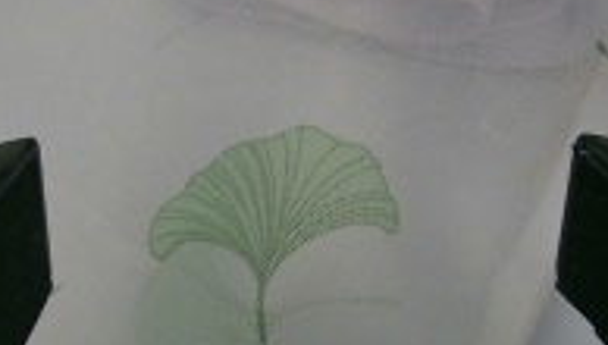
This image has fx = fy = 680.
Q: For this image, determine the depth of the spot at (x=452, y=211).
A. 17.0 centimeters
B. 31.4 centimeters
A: A
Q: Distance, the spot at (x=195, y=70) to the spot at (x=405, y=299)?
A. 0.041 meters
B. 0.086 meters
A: B
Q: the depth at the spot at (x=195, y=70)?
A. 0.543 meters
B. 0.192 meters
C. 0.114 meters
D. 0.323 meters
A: B
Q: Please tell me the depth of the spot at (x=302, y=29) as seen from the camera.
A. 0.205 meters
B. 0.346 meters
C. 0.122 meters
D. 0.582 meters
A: A
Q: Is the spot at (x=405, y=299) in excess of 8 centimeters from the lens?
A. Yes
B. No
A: A
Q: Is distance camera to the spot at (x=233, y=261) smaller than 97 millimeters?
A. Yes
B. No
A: B
